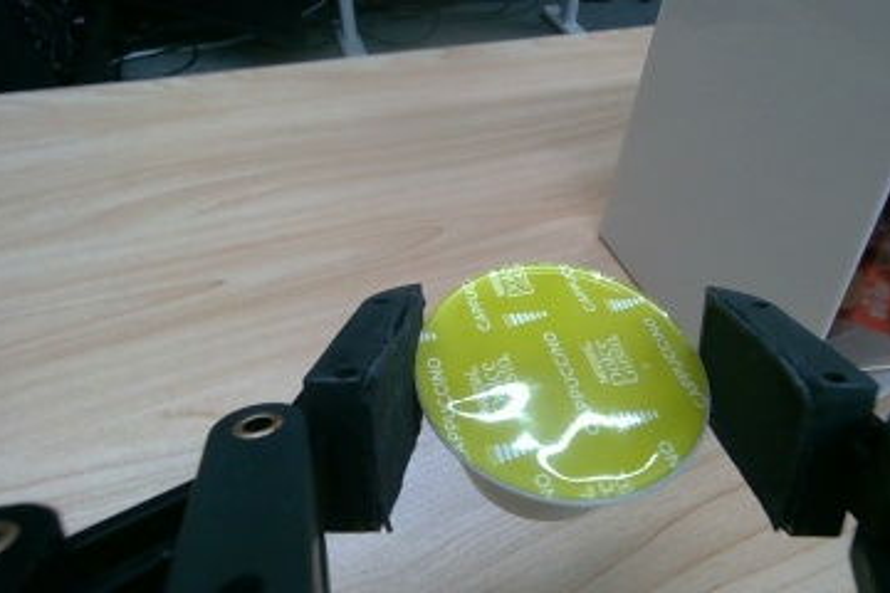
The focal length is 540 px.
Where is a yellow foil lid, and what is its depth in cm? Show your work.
Location: (562, 376)
Opposite edges: (430, 319), (691, 449)
Size in pixels = sqrt((691 - 430)^2 + (449 - 319)^2) = 292 px
True size: about 4.8 cm
Depth = focal length * true size / size in pixels = 540 * 4.8 / 292 = 8.9 cm
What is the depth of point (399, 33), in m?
1.71
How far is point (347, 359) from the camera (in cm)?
7.3
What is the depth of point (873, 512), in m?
0.07
